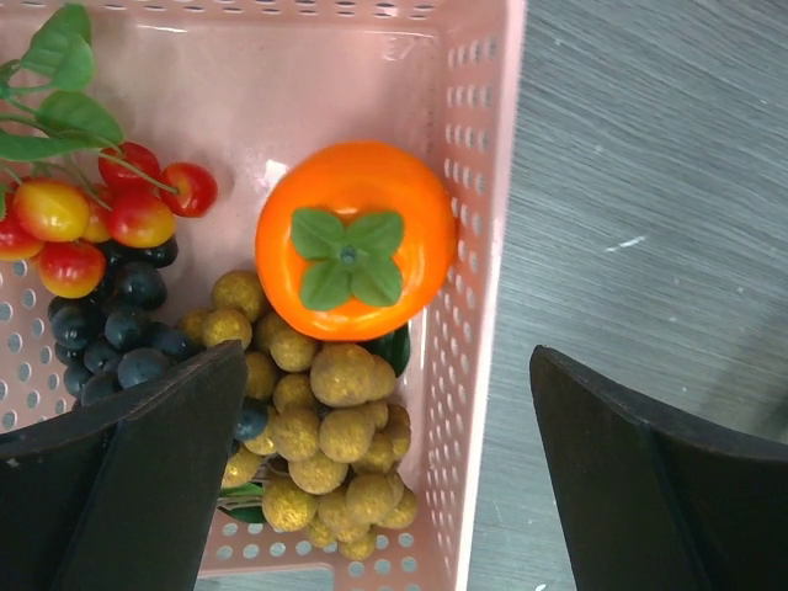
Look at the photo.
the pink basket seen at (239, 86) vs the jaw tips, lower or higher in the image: Higher.
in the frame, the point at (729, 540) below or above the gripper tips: Below.
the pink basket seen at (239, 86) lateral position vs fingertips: 7 centimeters left.
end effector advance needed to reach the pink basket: 13 centimeters.
